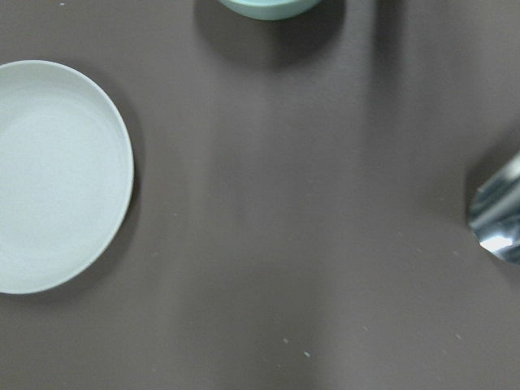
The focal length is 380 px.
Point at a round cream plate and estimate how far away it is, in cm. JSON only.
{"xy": [57, 174], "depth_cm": 34.3}
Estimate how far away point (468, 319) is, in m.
0.290
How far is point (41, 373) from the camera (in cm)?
32.9
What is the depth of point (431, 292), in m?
0.295
